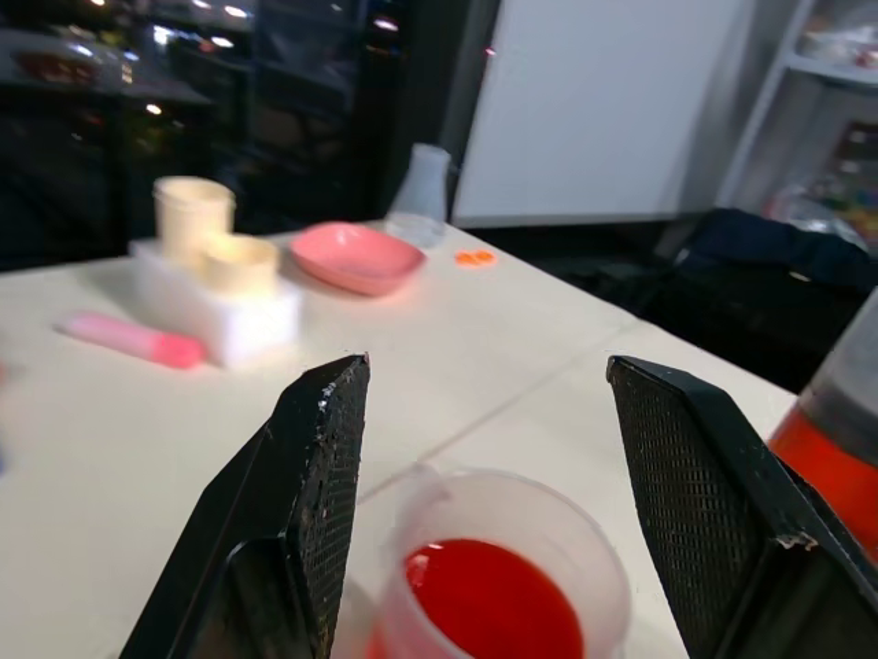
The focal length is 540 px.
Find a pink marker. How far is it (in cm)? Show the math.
Position in the image: (174, 350)
Edges: (63, 321), (203, 358)
Apparent size = sqrt((203 - 63)^2 + (358 - 321)^2) = 145 px
Real size: about 12.2 cm
Depth = focal length * real size / apparent size = 540 * 12.2 / 145 = 45.4 cm
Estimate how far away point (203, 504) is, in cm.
6.5
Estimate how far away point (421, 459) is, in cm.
40.8
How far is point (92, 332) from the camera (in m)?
0.44
